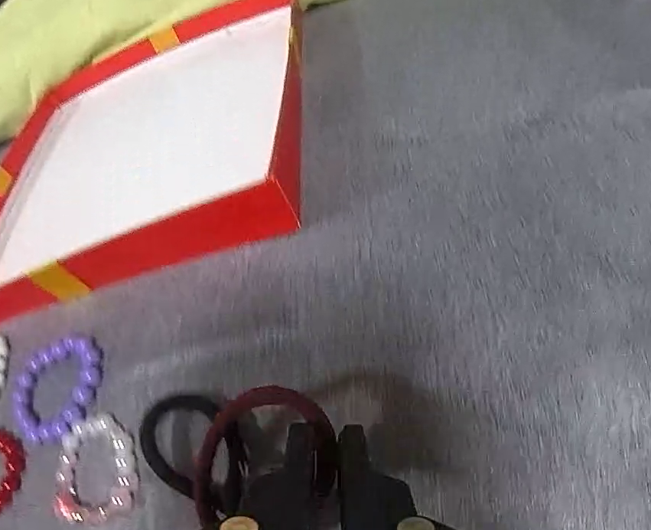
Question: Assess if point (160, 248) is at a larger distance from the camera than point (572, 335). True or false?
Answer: True

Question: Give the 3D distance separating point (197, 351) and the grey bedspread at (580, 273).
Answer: 5.9 inches

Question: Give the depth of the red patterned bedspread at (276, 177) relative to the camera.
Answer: I'd need a view that shows the red patterned bedspread, and this one doesn't.

